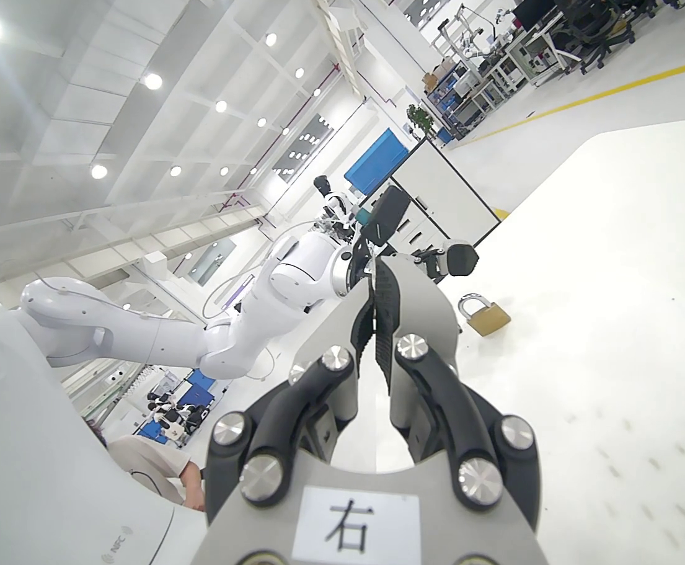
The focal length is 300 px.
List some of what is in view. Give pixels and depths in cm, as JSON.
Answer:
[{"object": "padlock", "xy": [484, 314], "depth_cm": 36.0}]

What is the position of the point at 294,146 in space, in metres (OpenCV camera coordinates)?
(-1.005, -2.918, 6.252)

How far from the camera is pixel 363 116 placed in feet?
19.585

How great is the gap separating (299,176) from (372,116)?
1949mm

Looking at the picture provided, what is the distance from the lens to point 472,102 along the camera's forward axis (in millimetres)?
5438

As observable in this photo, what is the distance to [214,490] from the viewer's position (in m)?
0.066

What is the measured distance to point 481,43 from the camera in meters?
5.099

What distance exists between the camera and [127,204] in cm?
455.3

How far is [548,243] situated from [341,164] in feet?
20.741

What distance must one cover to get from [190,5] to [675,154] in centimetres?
459.4

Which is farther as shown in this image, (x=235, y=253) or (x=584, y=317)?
(x=235, y=253)

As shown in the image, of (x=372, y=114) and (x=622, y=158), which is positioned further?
(x=372, y=114)

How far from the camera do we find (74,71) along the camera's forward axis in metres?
2.663

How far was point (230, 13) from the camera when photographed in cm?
355.7

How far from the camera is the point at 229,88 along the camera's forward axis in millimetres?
4526

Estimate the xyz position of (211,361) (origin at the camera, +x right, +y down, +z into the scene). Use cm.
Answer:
(-24.0, 14.4, 55.2)

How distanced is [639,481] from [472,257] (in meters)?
0.266

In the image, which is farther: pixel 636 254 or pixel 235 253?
pixel 235 253
